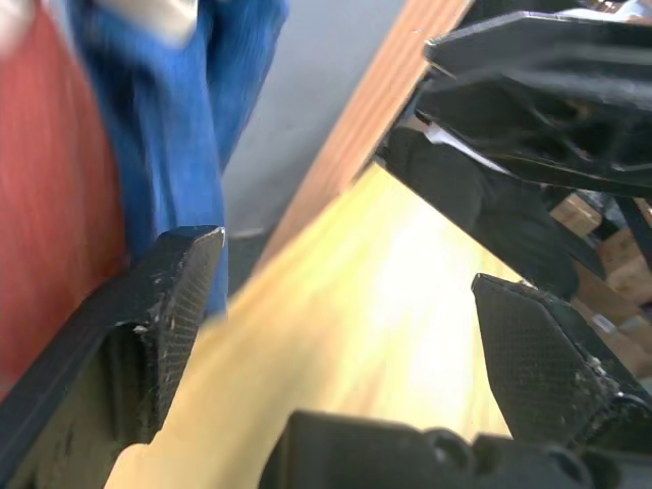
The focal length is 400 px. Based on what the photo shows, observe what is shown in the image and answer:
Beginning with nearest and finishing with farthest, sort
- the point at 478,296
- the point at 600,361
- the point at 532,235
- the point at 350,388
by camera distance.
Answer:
the point at 600,361 → the point at 478,296 → the point at 350,388 → the point at 532,235

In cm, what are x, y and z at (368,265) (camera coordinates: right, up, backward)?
(3.7, -1.6, -33.2)

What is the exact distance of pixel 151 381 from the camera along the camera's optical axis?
2.53 inches

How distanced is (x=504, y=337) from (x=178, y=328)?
6.9cm

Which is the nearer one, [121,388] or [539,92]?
[121,388]

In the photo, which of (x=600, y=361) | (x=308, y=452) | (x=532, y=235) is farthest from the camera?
(x=532, y=235)

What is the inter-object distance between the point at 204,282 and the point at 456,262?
1.055 feet

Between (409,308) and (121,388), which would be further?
(409,308)

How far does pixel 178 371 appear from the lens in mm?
76

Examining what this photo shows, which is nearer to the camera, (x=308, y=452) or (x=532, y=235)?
(x=308, y=452)

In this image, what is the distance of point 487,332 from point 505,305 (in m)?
0.01

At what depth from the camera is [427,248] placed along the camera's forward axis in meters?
0.37

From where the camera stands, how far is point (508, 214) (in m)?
0.90

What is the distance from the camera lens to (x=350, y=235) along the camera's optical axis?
0.35m

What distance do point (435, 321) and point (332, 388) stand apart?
0.377ft

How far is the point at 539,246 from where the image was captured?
2.854ft

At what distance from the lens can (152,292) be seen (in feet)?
0.21

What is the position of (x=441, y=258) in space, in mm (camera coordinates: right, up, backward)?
(110, -12, -371)

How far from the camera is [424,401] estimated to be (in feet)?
0.85

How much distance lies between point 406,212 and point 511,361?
32.2cm

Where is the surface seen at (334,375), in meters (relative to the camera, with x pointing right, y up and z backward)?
(0.007, -0.080, -0.248)

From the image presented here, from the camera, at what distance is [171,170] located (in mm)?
114
